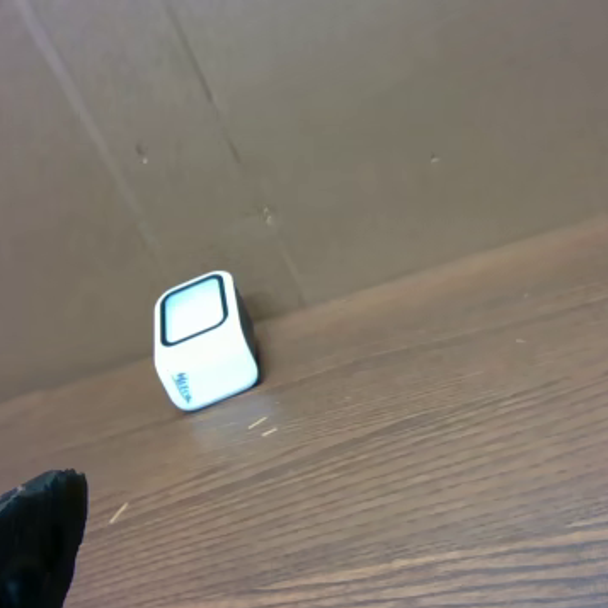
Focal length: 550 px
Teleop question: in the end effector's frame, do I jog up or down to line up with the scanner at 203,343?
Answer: down
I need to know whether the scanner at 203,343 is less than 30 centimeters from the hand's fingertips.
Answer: no
